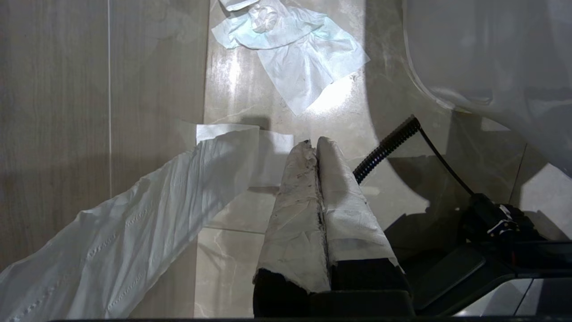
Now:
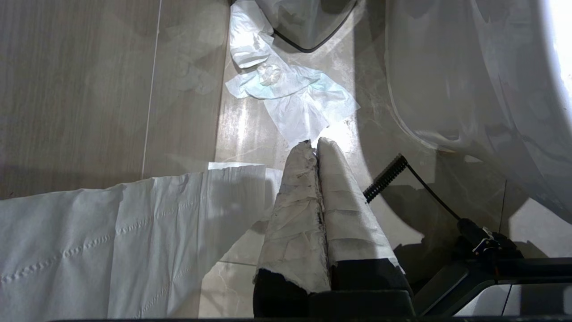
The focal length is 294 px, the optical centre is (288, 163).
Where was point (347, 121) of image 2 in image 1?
[354, 77]
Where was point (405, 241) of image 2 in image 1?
[410, 210]
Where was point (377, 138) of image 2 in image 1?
[387, 97]
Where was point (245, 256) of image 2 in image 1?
[240, 223]
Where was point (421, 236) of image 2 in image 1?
[426, 203]
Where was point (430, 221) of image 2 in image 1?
[438, 188]
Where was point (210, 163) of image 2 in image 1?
[198, 126]
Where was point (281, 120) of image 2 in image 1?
[278, 75]
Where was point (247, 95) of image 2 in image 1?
[238, 44]
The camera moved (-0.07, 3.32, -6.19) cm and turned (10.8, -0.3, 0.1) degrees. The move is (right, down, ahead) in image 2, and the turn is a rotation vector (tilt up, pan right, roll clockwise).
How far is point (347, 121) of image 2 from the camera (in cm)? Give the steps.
In image 1: (354, 77)
Lens distortion: small
With the camera's turn undone = (354, 77) rotated by (-10.8, 0.3, -0.1) degrees = (353, 134)
Shift in y = 134 - 121 = 13 px
Pixels from centre = 134 - 163 = -29 px
Depth = (focal length * move down - pixels from centre * move ahead) / shift = (294 * 3.32 - (-29) * (-6.19)) / 13 = (976.08 - 179.51) / 13 = 796.57 / 13 = 61.3 cm
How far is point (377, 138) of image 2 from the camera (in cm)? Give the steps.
In image 1: (387, 97)
Lens distortion: small
With the camera's turn undone = (387, 97) rotated by (-10.8, 0.3, -0.1) degrees = (386, 153)
Shift in y = 153 - 138 = 15 px
Pixels from centre = 153 - 163 = -10 px
Depth = (focal length * move down - pixels from centre * move ahead) / shift = (294 * 3.32 - (-10) * (-6.19)) / 15 = (976.08 - 61.9) / 15 = 914.18 / 15 = 60.9 cm
